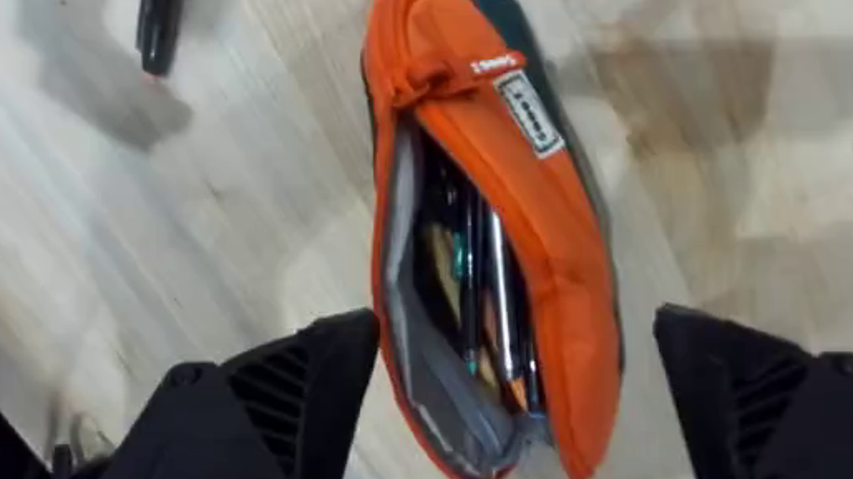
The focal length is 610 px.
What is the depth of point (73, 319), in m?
0.376
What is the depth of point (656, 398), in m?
0.340
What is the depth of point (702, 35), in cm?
26.7
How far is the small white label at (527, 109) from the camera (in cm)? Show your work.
True span ≈ 3.6 cm
Endpoints: (506, 74), (553, 153)
Span in the image = √((553 - 506)² + (153 - 74)²) = 92 px
Depth = focal length · true span / span in the image = 610 · 3.6 / 92 = 23.9 cm
